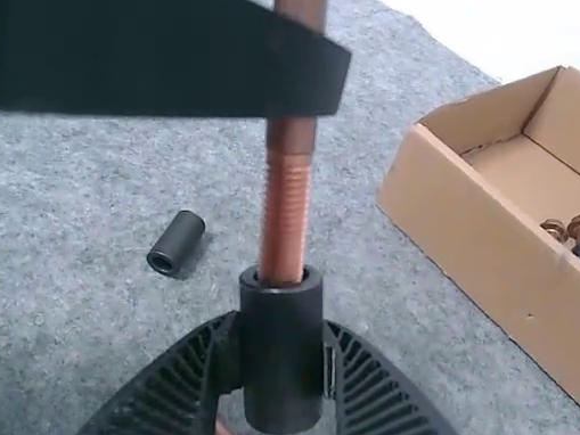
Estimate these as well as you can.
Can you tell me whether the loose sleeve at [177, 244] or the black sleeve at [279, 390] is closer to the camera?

the black sleeve

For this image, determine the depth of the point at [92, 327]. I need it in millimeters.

249 millimeters

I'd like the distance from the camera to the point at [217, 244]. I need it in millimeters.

295 millimeters

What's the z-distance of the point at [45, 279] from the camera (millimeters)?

259 millimeters

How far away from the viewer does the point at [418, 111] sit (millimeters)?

424 millimeters

